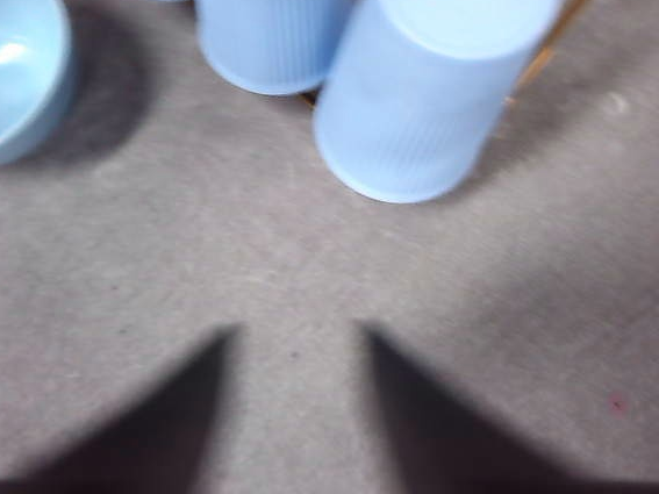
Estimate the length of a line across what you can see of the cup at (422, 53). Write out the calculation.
Real span ≈ 6.2 cm
Endpoints: (349, 22), (509, 91)
Span in pixels = √((509 - 349)² + (91 - 22)²) = 174 px
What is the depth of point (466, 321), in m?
0.280
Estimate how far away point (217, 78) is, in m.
0.320
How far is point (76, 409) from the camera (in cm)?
27.6
